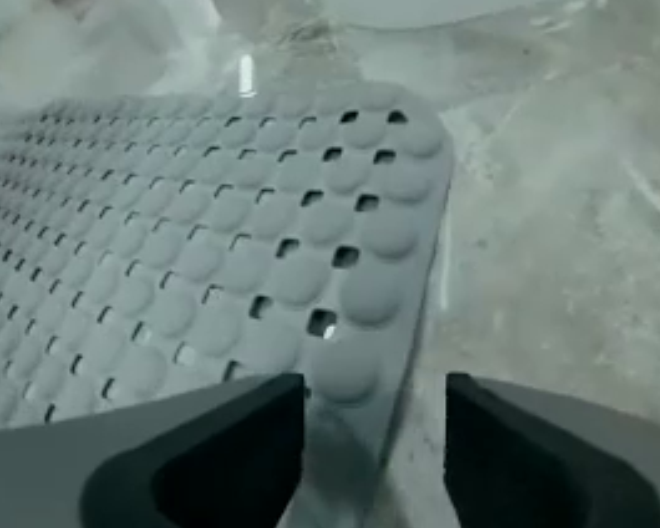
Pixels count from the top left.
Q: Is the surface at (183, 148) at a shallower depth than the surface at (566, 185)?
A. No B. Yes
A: A
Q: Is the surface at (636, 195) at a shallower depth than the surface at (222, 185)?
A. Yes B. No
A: A
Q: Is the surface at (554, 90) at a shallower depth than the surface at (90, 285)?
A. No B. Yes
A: B
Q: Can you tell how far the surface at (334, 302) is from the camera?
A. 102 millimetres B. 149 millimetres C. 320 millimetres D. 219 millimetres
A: B
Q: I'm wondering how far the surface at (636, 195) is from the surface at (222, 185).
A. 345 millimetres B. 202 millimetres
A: B
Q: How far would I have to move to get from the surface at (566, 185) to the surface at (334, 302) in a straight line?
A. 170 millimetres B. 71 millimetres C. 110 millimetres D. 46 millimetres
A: C
